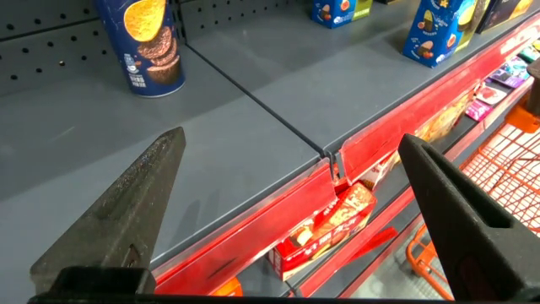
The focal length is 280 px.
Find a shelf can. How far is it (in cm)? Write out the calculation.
Location: (139, 42)
Edges: (115, 51), (176, 38)
Apparent span = sqrt((176 - 115)**2 + (51 - 38)**2) = 62 px
Physical span ~ 5.8 cm
Distance = focal length * physical span / apparent span = 280 * 5.8 / 62 = 26.2 cm
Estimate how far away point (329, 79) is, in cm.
32.0
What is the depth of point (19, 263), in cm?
18.4
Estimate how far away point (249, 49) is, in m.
0.353
